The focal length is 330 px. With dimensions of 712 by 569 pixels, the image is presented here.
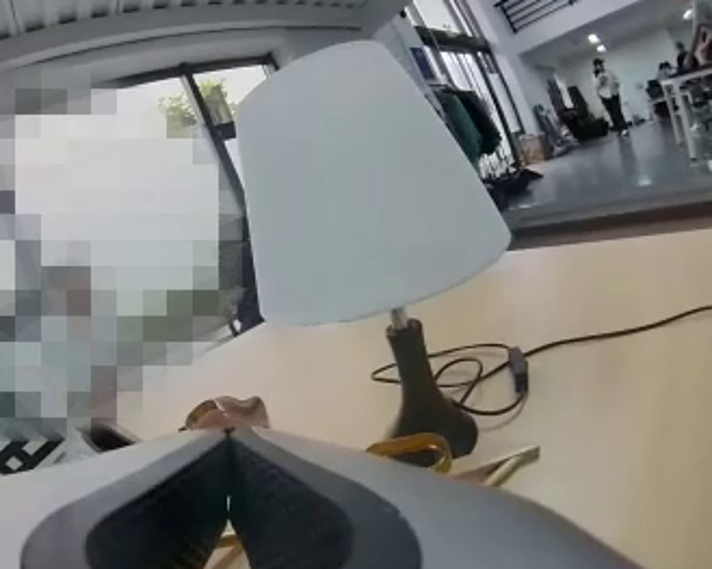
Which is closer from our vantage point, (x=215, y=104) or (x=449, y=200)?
(x=449, y=200)

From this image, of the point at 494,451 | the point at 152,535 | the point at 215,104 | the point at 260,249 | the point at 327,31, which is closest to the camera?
the point at 152,535

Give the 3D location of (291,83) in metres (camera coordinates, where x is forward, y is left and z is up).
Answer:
(0.197, 0.035, 0.135)

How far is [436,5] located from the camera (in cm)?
508.8

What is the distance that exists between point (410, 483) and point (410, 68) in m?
4.543

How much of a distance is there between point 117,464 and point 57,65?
2.671 metres

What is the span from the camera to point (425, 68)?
155.60 inches

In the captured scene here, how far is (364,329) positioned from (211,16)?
275.9cm

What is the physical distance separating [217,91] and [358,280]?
9.948 feet

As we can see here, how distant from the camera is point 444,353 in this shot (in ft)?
1.667

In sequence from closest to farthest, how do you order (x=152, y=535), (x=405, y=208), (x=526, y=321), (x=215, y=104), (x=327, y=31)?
(x=152, y=535) < (x=405, y=208) < (x=526, y=321) < (x=215, y=104) < (x=327, y=31)

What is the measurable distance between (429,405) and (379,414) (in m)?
0.110

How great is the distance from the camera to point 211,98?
7.855 ft

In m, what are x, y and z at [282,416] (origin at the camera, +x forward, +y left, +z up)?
(0.455, 0.097, -0.193)

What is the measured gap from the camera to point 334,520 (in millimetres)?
78

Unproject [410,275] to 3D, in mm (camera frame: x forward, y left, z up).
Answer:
(196, -31, 5)

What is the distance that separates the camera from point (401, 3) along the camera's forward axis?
2902mm

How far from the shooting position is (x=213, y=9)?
1.964 metres

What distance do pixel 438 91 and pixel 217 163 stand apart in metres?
2.606

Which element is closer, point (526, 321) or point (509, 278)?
point (526, 321)

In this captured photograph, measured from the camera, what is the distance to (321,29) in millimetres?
2855

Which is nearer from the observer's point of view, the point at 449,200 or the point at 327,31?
the point at 449,200

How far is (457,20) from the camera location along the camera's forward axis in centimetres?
549.7
